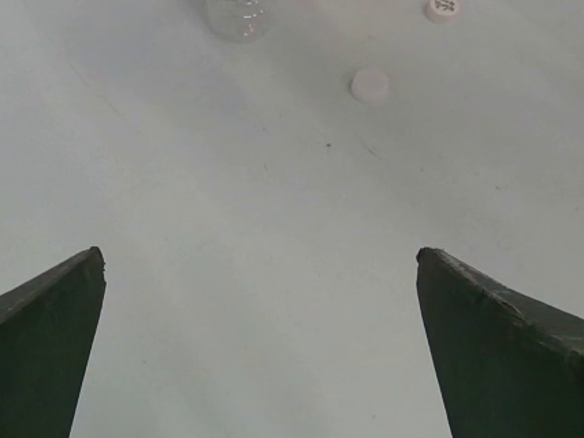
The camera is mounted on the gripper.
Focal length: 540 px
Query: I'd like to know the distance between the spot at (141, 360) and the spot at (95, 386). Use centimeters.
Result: 3.5
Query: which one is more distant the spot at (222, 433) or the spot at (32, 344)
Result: spot at (222, 433)
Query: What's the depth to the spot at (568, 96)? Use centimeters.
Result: 49.7
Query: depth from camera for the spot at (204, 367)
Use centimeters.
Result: 37.8
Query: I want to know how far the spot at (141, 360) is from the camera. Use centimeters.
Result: 37.7
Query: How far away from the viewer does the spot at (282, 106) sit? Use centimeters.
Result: 47.5
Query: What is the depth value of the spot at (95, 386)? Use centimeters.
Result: 36.8
